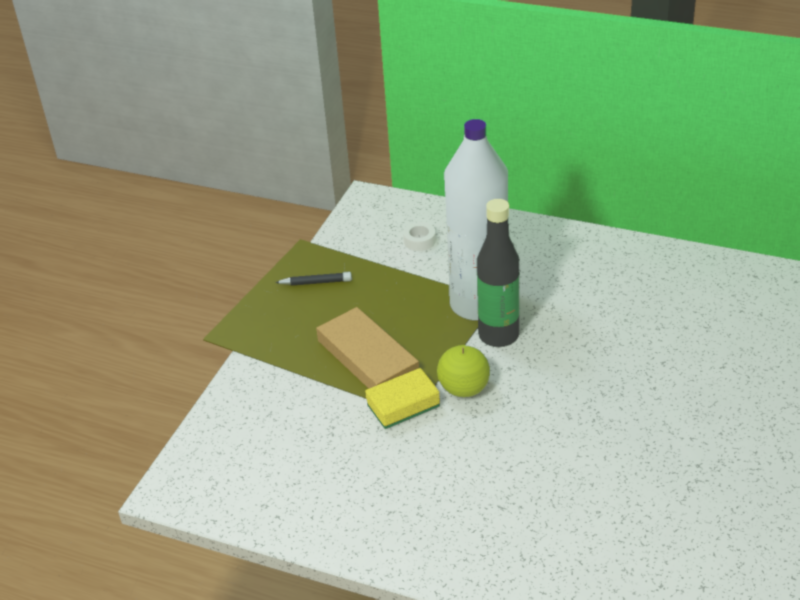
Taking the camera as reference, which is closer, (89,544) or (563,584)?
(563,584)

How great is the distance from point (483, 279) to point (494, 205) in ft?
0.373

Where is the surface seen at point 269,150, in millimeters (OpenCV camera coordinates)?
(-323, -370, 3053)

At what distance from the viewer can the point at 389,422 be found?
1.658m

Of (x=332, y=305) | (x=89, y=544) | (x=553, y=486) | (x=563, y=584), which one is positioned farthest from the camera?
(x=89, y=544)

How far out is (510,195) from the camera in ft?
7.375

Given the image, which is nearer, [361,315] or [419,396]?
[419,396]

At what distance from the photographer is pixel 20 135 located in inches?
136.63

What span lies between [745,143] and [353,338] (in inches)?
29.04

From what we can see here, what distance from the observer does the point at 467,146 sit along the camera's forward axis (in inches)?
65.49

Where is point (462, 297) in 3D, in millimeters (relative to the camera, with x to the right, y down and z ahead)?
(91, -4, 1805)

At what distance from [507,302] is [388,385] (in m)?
0.205

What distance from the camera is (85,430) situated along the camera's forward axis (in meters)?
2.567

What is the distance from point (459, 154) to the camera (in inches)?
65.98

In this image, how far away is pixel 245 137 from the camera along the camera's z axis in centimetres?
305.5

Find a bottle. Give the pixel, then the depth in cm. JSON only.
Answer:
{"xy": [498, 280], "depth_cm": 169.8}

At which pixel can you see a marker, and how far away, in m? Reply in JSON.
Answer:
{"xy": [316, 279], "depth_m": 1.900}

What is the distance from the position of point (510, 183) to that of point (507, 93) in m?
0.187

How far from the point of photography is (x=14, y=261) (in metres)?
3.025
